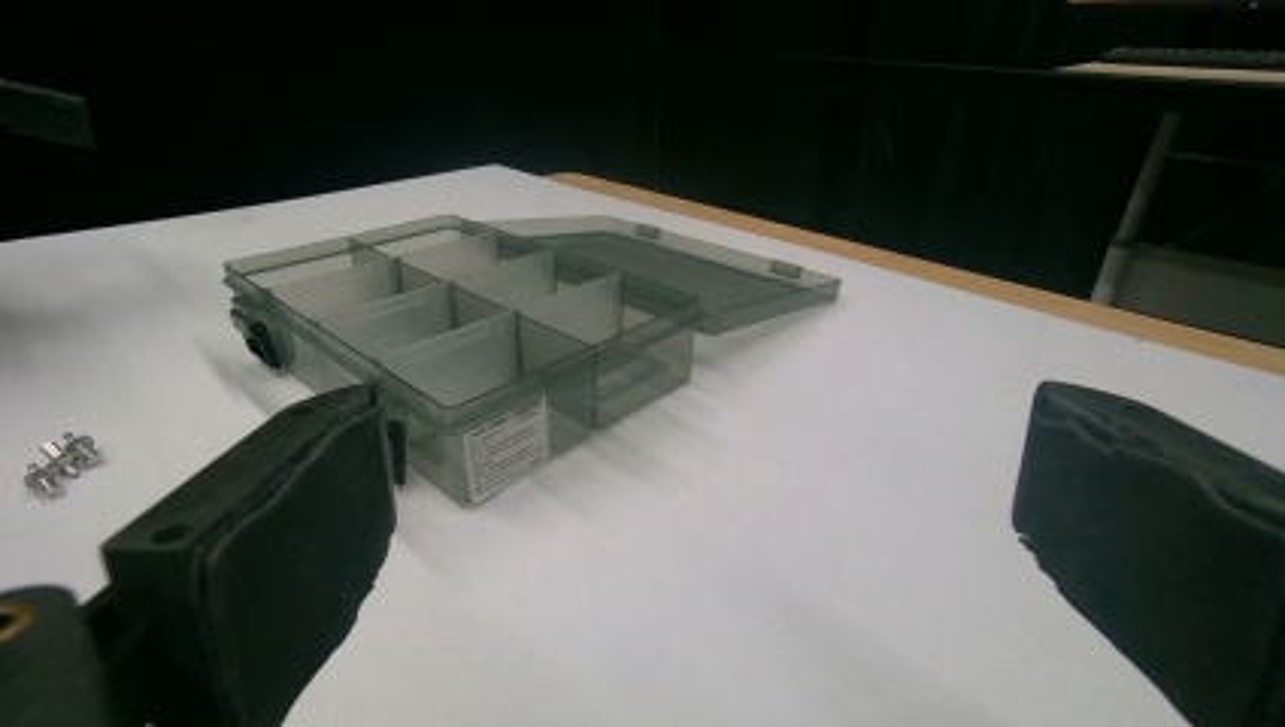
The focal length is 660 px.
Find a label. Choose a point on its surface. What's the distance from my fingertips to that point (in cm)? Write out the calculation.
Where the fingertips would meet: pixel (693, 401), depth: about 11.2 cm
Label: pixel (507, 446), depth: about 22.6 cm
Ahead = object depth - fingertip depth = 22.6 - 11.2 = 11.4 cm
Right of the fingertips: about -5.5 cm
Down from the fingertips: about 2.2 cm
Straight-line distance = sqrt(ahead^2 + right^2 + down^2) = sqrt(11.4^2 + (-5.5)^2 + 2.2^2) = 12.8 cm
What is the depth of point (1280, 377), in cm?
32.9
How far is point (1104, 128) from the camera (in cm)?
134.0
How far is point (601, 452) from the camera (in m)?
0.258
